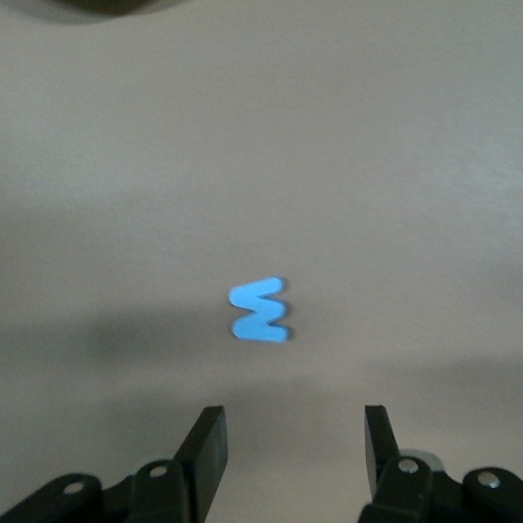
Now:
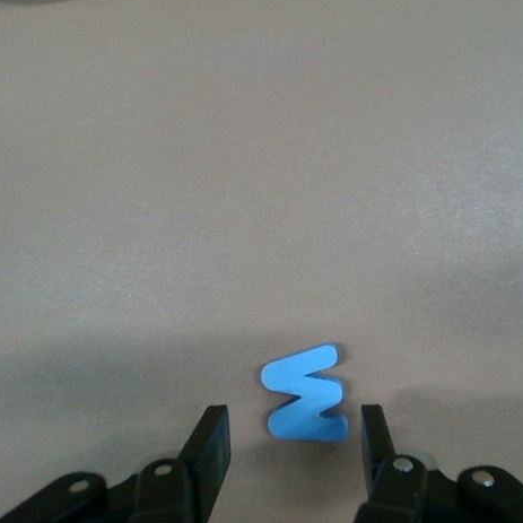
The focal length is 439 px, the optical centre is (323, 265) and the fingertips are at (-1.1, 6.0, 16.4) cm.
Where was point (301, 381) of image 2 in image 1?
[255, 300]
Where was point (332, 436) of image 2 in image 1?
[275, 338]
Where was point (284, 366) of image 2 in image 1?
[243, 290]
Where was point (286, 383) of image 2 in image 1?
[245, 301]
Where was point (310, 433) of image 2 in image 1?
[260, 335]
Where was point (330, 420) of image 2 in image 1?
[275, 328]
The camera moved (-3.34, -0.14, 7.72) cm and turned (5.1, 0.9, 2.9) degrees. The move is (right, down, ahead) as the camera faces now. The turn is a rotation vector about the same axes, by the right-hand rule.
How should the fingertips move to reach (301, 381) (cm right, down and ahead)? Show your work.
In image 1: (255, 300)
Lens distortion: small
With the camera's turn undone = (255, 300) rotated by (-5.1, -0.9, -2.9) degrees = (250, 343)
Parallax in x = 250 - 301 = -51 px
Pixels from centre = 250 - 323 = -73 px
Depth = (focal length * move right - pixels from centre * move ahead) / parallax = (439 * (-3.34) - (-73) * 7.72) / (-51) = (-1466.26 - (-563.56)) / (-51) = -902.7 / (-51) = 17.7 cm
Right of the camera = (x - centre x) * depth / focal length = (301 - 323) * 17.7 / 439 = -0.9 cm
Down from the camera = (y - centre y) * depth / focal length = (381 - 265) * 17.7 / 439 = 4.7 cm
Offset = (right, down, depth) - fingertips = (-0.9, 4.7, 17.7) - (-1.1, 6.0, 16.4) = (0.2, -1.3, 1.3) cm
Would the fingertips close on that exact spot? no
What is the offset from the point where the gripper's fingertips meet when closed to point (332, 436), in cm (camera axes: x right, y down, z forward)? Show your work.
In image 1: (275, 338)
Lens distortion: small
With the camera's turn undone = (275, 338) rotated by (-5.1, -0.9, -2.9) degrees = (272, 382)
Parallax in x = 272 - 332 = -60 px
Pixels from centre = 272 - 323 = -51 px
Depth = (focal length * move right - pixels from centre * move ahead) / parallax = (439 * (-3.34) - (-51) * 7.72) / (-60) = (-1466.26 - (-393.72)) / (-60) = -1072.54 / (-60) = 17.9 cm
Right of the camera = (x - centre x) * depth / focal length = (332 - 323) * 17.9 / 439 = 0.4 cm
Down from the camera = (y - centre y) * depth / focal length = (436 - 265) * 17.9 / 439 = 7.0 cm
Offset = (right, down, depth) - fingertips = (0.4, 7.0, 17.9) - (-1.1, 6.0, 16.4) = (1.5, 1.0, 1.5) cm
Would the fingertips close on that exact spot? maybe
